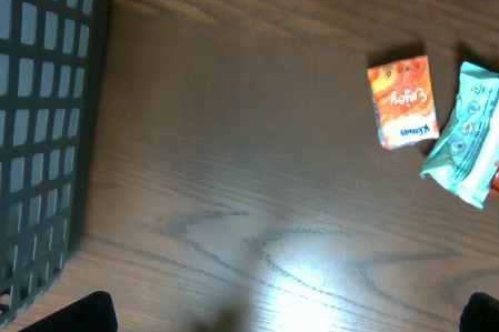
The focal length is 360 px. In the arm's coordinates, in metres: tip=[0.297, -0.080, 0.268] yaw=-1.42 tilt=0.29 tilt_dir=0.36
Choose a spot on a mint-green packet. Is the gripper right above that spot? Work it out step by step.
Mint-green packet: pixel (496, 101)
Where the gripper would land: (303, 170)
Gap right in the image ≈ 0.162 m
Gap up in the image ≈ 0.067 m
Image right, in the arm's axes = (cos(yaw), sin(yaw)) = (cos(-1.42), sin(-1.42)) = (0.150, -0.989)
Image up, in the arm's axes = (-sin(yaw), cos(yaw)) = (0.989, 0.150)
Move = gap right · image right + gap up · image up = 0.162 · (0.150, -0.989) + 0.067 · (0.989, 0.150) = (0.091, -0.150) m
Goal = tip + move = (0.297, -0.080) + (0.091, -0.150) = (0.388, -0.230) m
Length of the move = √(0.091² + (-0.150)²) = 0.175 m
Lined up (within 0.02 m)? 0.175 ≥ 0.02, so no
